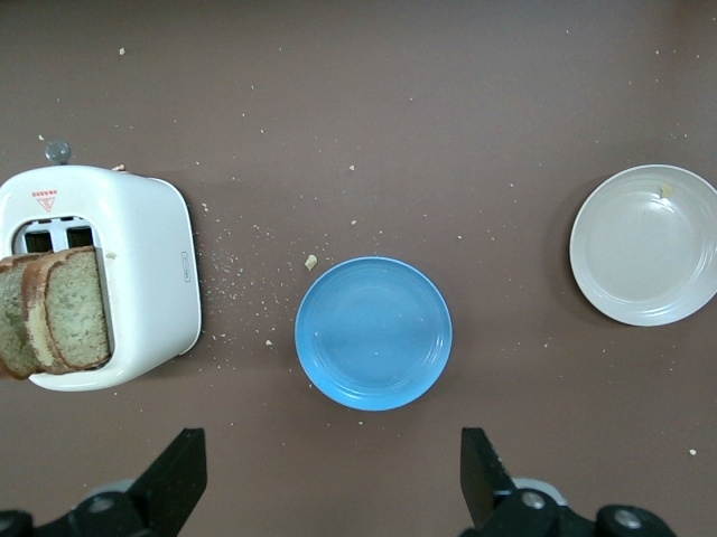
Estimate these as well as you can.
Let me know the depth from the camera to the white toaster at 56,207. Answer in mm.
407mm.
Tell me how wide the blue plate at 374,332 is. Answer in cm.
19.8cm.
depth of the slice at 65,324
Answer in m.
0.369m.
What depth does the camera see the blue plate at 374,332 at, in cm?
56.4cm.
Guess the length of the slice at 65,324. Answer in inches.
4.1in.
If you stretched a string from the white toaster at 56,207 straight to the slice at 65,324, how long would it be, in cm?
11.9cm.
